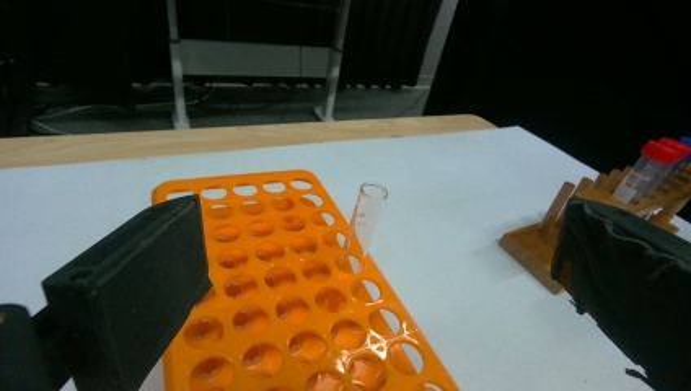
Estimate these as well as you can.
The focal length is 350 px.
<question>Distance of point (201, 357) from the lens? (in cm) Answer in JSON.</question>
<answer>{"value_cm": 15.8}</answer>
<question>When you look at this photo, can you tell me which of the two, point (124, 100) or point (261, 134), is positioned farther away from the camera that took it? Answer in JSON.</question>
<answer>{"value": "point (124, 100)"}</answer>
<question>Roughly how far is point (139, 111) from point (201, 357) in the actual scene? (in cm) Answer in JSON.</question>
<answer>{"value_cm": 183.1}</answer>
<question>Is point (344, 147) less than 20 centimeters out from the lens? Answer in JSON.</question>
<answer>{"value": false}</answer>
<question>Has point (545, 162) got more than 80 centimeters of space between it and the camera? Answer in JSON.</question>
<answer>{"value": false}</answer>
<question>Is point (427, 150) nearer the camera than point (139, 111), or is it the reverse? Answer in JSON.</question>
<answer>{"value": "point (427, 150)"}</answer>
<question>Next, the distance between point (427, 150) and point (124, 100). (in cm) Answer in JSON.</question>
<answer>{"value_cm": 143.4}</answer>
